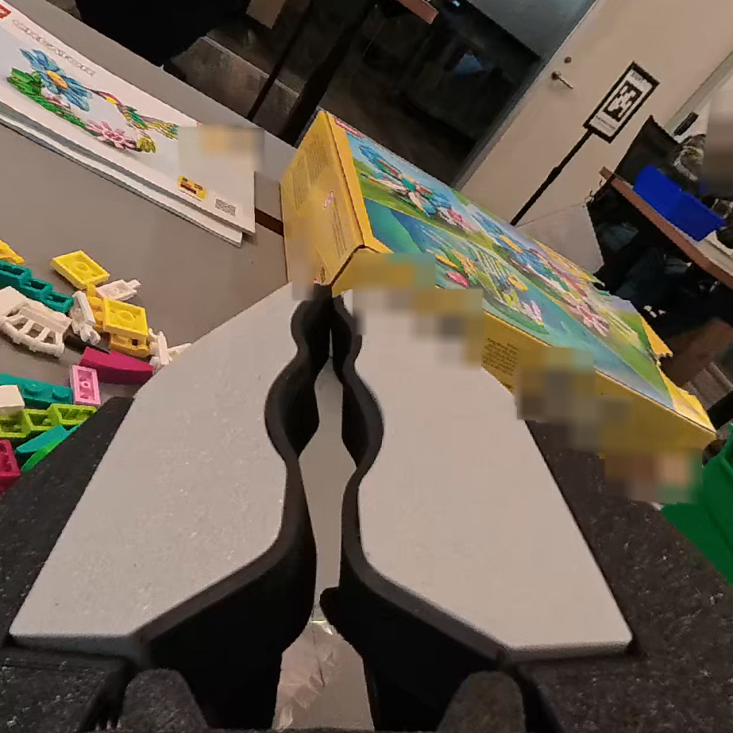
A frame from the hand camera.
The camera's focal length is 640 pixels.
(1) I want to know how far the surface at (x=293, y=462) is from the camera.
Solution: Approx. 8.6 cm
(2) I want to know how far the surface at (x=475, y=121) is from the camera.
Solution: Approx. 396.6 cm
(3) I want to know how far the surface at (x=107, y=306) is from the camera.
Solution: Approx. 23.1 cm
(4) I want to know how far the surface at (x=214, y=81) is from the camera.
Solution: Approx. 298.5 cm
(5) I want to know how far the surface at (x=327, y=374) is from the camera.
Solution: Approx. 30.4 cm
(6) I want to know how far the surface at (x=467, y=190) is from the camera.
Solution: Approx. 417.9 cm
